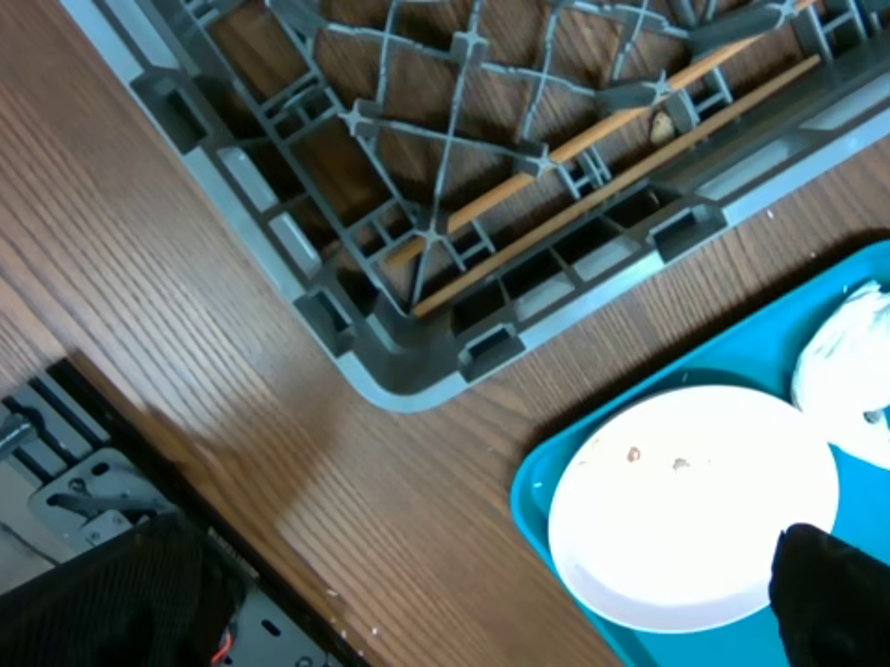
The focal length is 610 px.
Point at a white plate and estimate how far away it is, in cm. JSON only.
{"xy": [701, 471], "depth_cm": 38.8}
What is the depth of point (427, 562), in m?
0.409
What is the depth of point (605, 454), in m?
0.382
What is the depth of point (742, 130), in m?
0.303
